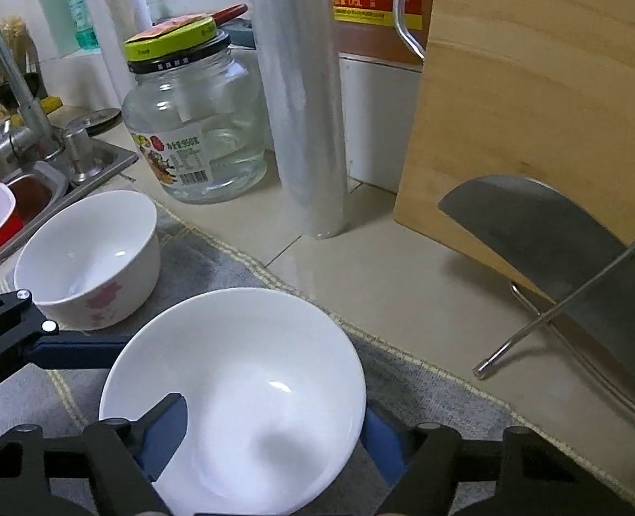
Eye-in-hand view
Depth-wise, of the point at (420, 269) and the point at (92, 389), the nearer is the point at (92, 389).
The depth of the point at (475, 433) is 0.181 m.
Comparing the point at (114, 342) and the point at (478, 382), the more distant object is the point at (478, 382).
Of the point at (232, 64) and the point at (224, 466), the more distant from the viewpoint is the point at (232, 64).
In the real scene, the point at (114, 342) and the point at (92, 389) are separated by 0.076 m, point to point.
